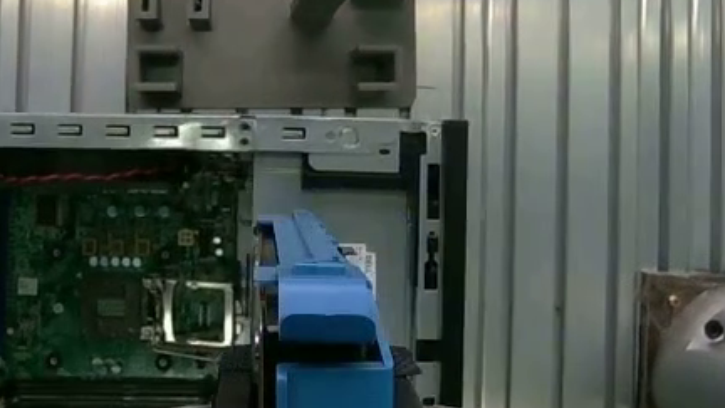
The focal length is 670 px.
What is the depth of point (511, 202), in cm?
49.2
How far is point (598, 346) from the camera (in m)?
0.491
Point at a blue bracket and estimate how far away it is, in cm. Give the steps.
Location: (333, 402)
Edges: (277, 369), (389, 359)
Apparent size = √((389 - 277)² + (369 - 359)²) = 112 px
Actual size ≈ 2.1 cm
Distance from the camera = focal length × actual size / apparent size = 670 × 2.1 / 112 = 12.6 cm
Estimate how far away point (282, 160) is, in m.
0.326
